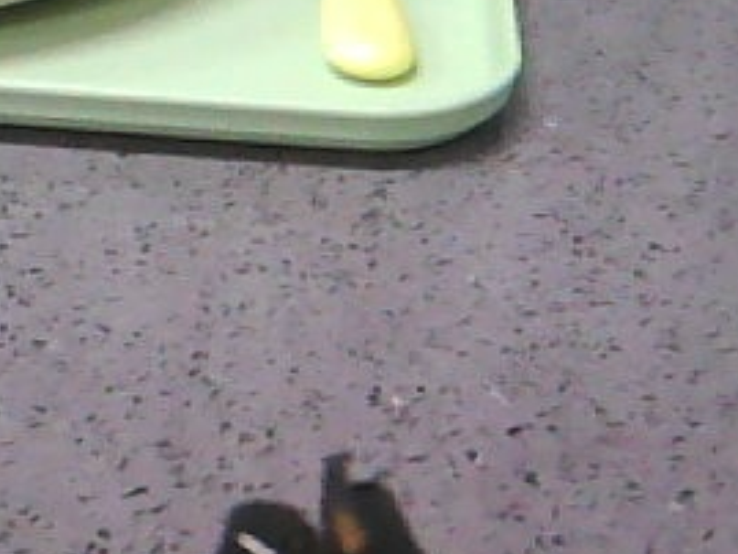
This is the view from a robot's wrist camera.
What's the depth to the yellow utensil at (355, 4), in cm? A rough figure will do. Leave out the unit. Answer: 35
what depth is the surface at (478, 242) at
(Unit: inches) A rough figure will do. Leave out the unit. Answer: 11
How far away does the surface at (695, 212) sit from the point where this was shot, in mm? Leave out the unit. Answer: 285
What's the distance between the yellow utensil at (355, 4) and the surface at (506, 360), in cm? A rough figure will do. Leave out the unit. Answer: 14
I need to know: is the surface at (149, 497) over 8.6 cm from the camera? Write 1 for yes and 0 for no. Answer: 1
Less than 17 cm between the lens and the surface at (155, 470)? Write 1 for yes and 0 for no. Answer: 0
